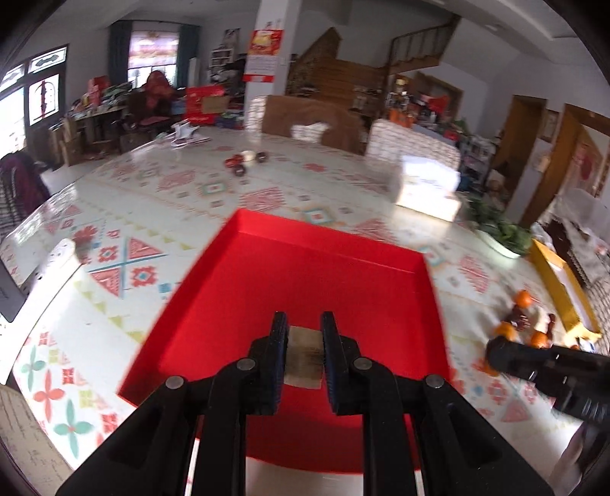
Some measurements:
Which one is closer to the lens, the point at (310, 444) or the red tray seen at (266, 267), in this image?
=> The point at (310, 444)
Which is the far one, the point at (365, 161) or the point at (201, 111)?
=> The point at (201, 111)
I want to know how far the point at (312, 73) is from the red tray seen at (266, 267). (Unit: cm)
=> 426.4 cm
